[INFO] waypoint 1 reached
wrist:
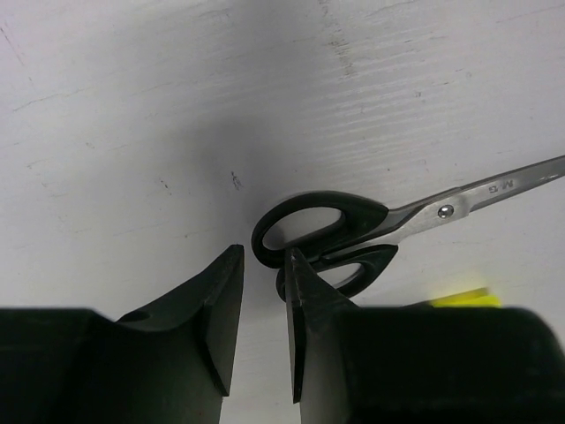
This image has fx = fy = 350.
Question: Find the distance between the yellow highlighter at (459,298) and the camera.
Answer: Its depth is about 19.0 cm.

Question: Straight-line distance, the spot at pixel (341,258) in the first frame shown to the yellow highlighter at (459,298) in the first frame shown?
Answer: Around 7.7 cm, point to point.

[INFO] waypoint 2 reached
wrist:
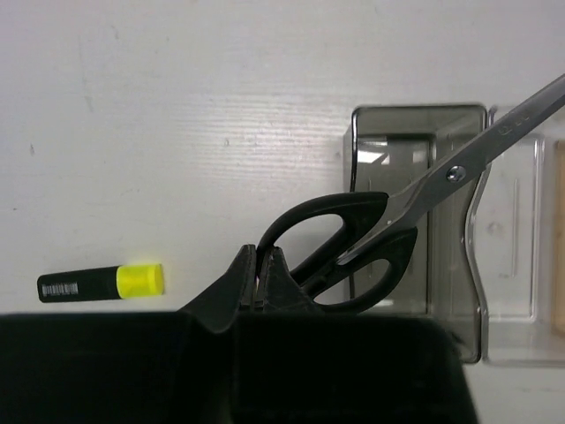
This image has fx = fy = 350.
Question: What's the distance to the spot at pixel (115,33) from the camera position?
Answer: The camera is 28.1 cm from the spot at pixel (115,33).

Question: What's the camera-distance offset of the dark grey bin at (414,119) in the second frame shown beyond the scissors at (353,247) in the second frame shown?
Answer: Around 7.3 cm deeper.

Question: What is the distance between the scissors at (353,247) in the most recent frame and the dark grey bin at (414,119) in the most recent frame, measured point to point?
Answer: Approximately 12.1 cm.

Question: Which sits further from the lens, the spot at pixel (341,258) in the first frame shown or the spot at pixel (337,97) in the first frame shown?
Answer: The spot at pixel (341,258) in the first frame shown sits farther back.

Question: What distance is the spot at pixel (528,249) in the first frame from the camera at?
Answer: Depth: 17.3 cm.

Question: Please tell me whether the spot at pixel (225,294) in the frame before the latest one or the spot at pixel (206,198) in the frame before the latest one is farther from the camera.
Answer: The spot at pixel (206,198) in the frame before the latest one is more distant.

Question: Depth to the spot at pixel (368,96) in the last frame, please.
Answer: Depth: 27.2 cm.

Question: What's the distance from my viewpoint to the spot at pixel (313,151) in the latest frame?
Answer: Approximately 27.7 cm.

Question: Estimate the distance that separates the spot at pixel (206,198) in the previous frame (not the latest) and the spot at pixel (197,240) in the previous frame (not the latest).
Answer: Roughly 2.5 cm in a straight line.

